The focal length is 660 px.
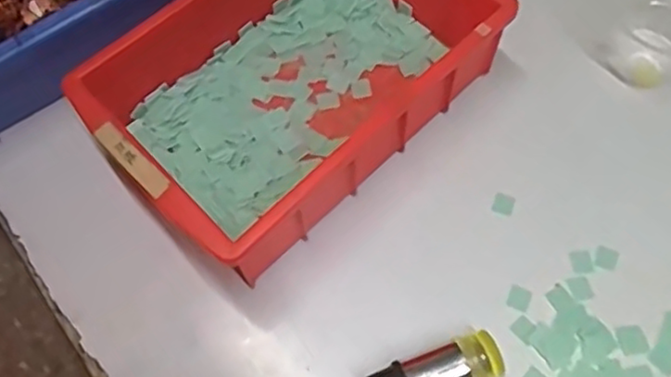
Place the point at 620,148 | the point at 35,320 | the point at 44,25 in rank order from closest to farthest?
the point at 44,25, the point at 620,148, the point at 35,320

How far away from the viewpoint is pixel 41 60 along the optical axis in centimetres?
33.2

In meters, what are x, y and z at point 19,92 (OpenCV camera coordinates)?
(-0.169, -0.051, 0.346)

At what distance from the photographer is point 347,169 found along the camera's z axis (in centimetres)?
30.6

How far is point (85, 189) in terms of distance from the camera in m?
0.369

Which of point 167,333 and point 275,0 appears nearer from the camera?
point 167,333

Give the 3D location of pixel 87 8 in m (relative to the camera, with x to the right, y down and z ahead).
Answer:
(-0.129, -0.093, 0.335)

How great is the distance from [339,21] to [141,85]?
124 millimetres

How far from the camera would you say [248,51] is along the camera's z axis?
388 mm

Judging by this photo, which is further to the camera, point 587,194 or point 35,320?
point 35,320

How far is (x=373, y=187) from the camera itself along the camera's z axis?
36.1cm

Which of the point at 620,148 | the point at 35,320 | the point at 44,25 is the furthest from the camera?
the point at 35,320

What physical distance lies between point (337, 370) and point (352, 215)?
79 millimetres

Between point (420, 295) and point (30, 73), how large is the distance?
22.8cm

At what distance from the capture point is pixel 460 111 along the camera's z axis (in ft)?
1.242

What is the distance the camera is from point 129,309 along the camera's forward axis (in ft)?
1.100

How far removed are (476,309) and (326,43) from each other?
6.87 inches

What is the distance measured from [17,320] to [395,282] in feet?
2.887

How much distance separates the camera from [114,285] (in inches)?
13.41

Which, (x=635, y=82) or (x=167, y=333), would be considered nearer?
(x=167, y=333)

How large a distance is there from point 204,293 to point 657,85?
27.7 cm

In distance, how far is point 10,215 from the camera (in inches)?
14.16

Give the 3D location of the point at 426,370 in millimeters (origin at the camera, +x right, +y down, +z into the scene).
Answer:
(40, 80, 301)
